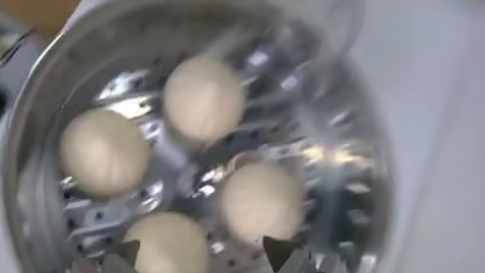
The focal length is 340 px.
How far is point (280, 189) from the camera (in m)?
0.28
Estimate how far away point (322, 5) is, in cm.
54.7
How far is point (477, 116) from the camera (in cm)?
57.4
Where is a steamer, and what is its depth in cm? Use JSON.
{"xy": [41, 135], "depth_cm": 27.5}
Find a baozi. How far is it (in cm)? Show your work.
Location: (102, 150)
Edge pixels: (63, 133), (143, 173)
Size in the image = √((143 - 63)² + (173 - 133)²) = 89 px
True size ≈ 7.1 cm
Depth = focal length × true size / size in the image = 340 × 7.1 / 89 = 27.1 cm
